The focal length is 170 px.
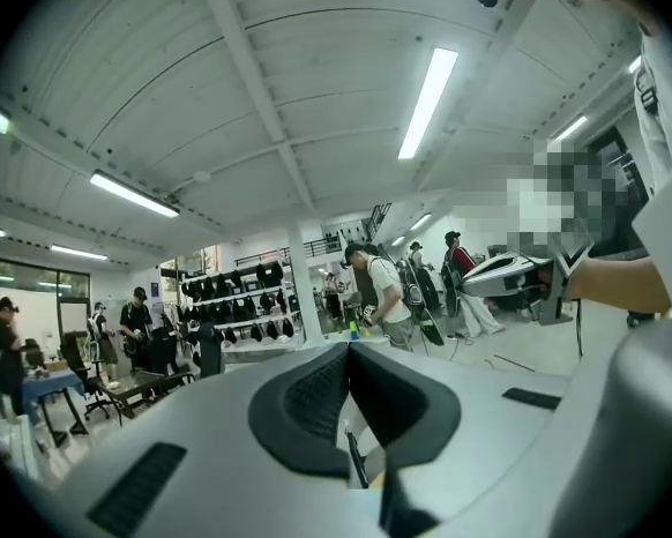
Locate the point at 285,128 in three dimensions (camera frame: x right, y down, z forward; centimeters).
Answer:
(-53.1, -144.0, 146.5)

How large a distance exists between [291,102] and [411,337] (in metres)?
2.34

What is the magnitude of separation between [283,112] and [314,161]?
0.83 meters

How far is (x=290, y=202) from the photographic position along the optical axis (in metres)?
3.01

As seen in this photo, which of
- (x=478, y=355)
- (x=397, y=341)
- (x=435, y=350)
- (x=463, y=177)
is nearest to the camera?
(x=397, y=341)

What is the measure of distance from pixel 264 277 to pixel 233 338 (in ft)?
3.61

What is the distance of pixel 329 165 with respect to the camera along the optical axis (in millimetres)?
2224

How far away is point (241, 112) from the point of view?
3.684 feet

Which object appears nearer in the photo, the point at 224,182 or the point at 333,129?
the point at 333,129

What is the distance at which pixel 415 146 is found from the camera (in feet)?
4.88

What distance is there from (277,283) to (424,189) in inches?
126.47

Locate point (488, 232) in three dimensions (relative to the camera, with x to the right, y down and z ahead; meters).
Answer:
(3.052, -0.702, 2.752)

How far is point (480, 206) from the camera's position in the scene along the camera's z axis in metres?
2.80

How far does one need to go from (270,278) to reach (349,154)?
82.42 inches

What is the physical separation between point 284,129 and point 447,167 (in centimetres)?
291.8

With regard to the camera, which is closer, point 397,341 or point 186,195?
point 397,341

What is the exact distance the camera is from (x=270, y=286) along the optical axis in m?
2.54

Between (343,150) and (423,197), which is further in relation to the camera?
(423,197)

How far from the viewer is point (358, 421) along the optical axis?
68.5 cm

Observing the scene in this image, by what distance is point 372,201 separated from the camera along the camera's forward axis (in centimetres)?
308.9

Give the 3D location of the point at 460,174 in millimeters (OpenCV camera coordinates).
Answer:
(2618, -1979, 2912)

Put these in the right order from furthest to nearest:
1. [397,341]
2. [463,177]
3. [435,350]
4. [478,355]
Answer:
[463,177] → [435,350] → [478,355] → [397,341]

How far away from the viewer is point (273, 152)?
1752 mm
